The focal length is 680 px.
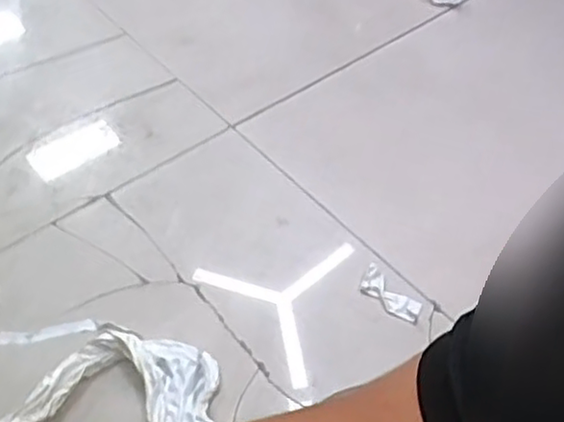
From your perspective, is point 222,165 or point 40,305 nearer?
point 40,305

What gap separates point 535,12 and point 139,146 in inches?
28.41

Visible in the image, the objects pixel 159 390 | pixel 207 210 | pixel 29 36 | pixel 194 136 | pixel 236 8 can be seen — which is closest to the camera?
pixel 159 390

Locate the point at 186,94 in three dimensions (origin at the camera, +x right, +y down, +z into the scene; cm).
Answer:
(-12.7, -15.7, 92.8)

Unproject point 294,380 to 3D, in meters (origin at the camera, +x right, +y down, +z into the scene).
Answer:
(0.013, 0.164, 0.667)

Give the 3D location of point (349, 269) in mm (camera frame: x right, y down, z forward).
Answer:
(73, 64, 735)

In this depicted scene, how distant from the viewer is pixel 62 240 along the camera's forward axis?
78.7cm

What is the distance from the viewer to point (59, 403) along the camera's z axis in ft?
2.127

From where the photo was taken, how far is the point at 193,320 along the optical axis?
0.712 meters

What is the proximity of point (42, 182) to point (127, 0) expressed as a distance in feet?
1.822

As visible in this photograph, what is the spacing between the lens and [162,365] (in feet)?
2.160

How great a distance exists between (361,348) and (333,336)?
30 mm

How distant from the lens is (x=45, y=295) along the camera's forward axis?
0.741 m

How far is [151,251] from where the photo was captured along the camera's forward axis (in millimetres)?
774

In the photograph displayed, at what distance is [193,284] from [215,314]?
41mm

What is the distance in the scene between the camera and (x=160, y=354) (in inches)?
26.21

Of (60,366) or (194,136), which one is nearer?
(60,366)

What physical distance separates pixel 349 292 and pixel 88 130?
39.0 cm

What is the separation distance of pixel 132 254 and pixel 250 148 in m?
0.204

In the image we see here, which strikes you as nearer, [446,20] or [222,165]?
[222,165]

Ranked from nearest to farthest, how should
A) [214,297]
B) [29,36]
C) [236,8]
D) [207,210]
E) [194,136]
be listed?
[214,297], [207,210], [194,136], [29,36], [236,8]

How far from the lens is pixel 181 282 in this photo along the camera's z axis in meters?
0.739

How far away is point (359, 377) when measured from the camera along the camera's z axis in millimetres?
670
